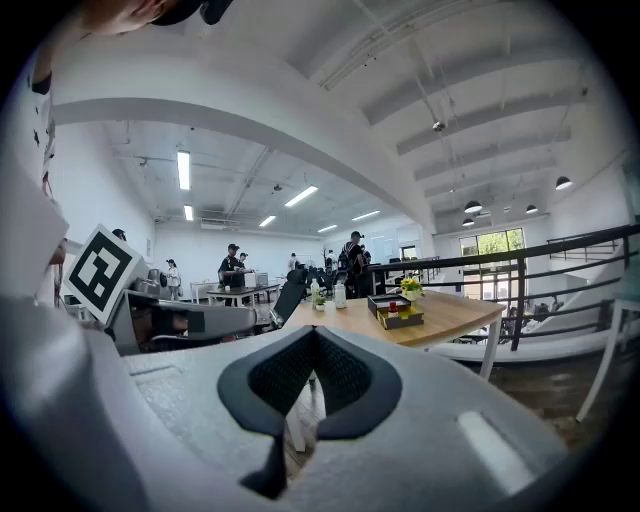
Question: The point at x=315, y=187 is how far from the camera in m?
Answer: 3.1

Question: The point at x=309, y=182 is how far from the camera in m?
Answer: 4.1

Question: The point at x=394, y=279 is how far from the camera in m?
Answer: 2.4

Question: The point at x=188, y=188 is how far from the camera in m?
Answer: 2.4

